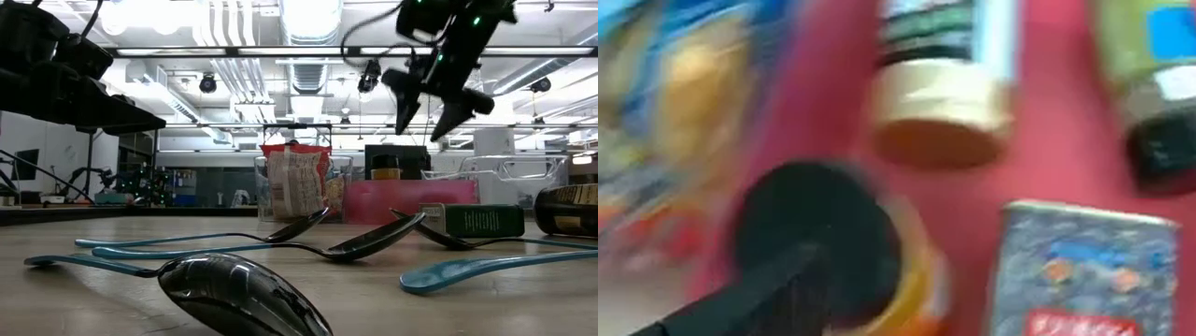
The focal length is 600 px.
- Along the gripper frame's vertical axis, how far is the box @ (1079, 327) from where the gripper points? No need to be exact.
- From the hand camera's perspective, the box @ (1079, 327) is offset from the gripper centerline by 6 cm down.
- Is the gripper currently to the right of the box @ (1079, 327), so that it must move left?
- No.
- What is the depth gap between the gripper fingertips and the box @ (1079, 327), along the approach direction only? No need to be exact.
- The box @ (1079, 327) lies ahead of the gripper tips, along the gripper axis, by 7 cm.
